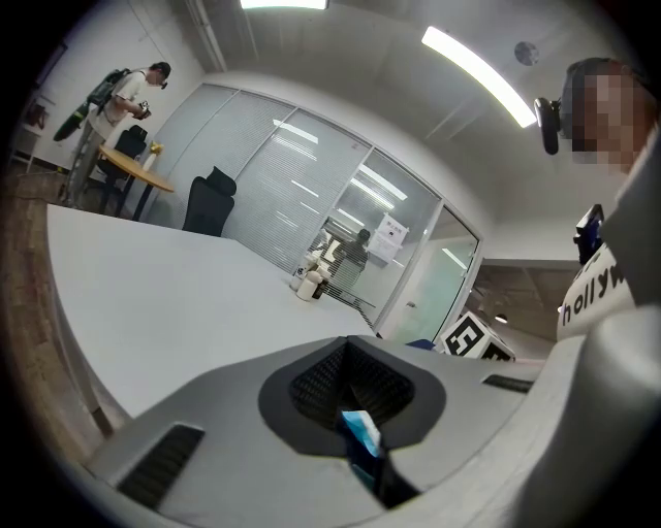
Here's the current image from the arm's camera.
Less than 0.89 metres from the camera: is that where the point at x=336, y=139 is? no
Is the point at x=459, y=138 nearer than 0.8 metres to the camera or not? no
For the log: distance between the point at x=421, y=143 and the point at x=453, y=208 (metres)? Straight line: 0.98 metres.
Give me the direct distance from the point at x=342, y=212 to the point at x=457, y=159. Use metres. About 2.03 metres.
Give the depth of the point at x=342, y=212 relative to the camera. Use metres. Estimated at 1.54 metres.
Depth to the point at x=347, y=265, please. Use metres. Close to 1.57 metres.
